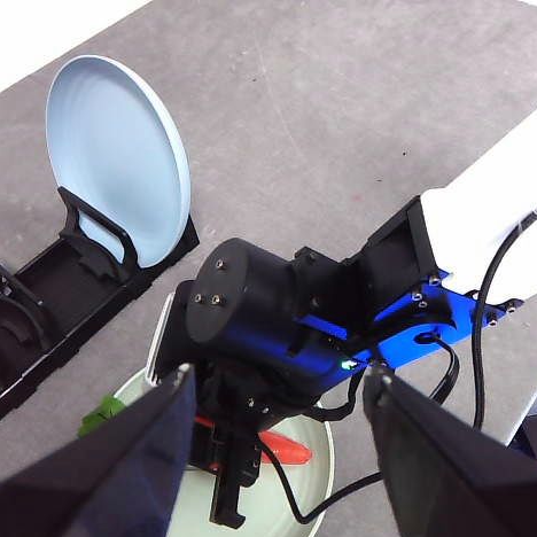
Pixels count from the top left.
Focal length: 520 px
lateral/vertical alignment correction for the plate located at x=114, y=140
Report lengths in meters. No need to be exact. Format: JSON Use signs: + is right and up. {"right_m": -0.16, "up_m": 0.02}
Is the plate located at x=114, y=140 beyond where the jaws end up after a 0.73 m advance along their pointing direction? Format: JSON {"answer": false}
